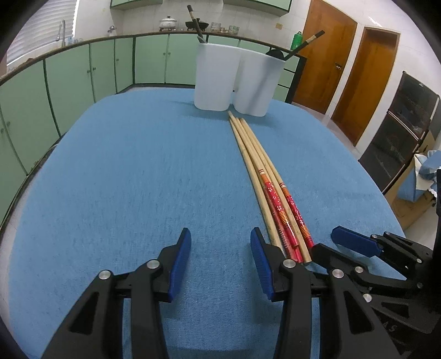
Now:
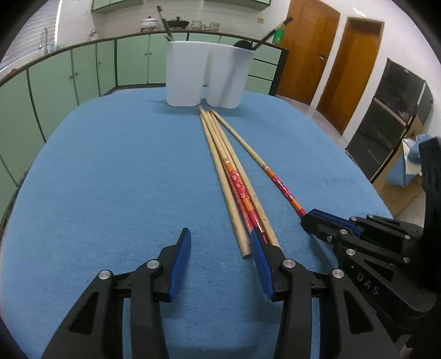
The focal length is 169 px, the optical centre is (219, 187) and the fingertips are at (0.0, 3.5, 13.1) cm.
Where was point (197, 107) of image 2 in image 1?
[226, 112]
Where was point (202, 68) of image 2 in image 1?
[232, 74]
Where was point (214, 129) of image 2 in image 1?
[246, 137]
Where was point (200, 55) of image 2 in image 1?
[232, 60]
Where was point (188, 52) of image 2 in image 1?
[220, 56]
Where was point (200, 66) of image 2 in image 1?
[231, 71]
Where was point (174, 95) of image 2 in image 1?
[203, 98]
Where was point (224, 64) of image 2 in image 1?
[255, 71]
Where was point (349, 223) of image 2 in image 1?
[372, 241]
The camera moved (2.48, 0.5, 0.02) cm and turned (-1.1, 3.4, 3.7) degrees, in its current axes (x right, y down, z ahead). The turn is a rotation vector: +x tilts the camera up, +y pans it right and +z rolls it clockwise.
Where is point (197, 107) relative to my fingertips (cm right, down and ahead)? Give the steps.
In image 1: (226, 112)
Lens distortion: too large to triangulate
Depth by eye: about 28.2 cm
Right of the camera: about -4.1 cm
Down from the camera: about -14.6 cm
Offset = (right, down, depth) - fingertips = (-4.1, -14.6, 28.2) - (0.0, 3.5, 13.1) = (-4.1, -18.1, 15.1) cm
Between the fingers? no
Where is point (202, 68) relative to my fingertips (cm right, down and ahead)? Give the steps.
In image 1: (232, 74)
Lens distortion: too large to triangulate
Depth by eye: about 22.5 cm
Right of the camera: about -2.9 cm
Down from the camera: about -19.3 cm
Offset = (right, down, depth) - fingertips = (-2.9, -19.3, 22.5) - (0.0, 3.5, 13.1) = (-2.9, -22.8, 9.4) cm
Between the fingers? no
